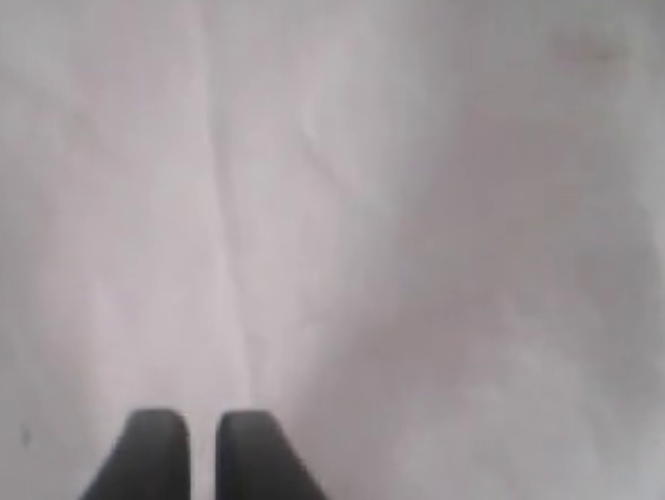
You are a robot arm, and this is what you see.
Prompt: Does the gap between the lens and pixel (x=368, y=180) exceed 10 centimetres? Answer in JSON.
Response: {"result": true}

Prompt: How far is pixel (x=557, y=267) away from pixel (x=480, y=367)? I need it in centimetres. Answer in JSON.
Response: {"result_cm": 2.7}

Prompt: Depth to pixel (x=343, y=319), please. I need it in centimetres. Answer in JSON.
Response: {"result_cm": 21.5}

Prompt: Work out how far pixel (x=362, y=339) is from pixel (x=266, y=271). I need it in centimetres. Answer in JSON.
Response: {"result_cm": 2.4}

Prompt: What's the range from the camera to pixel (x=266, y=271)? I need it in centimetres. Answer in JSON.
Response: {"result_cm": 20.9}

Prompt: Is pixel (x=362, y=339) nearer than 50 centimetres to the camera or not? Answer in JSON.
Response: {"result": true}

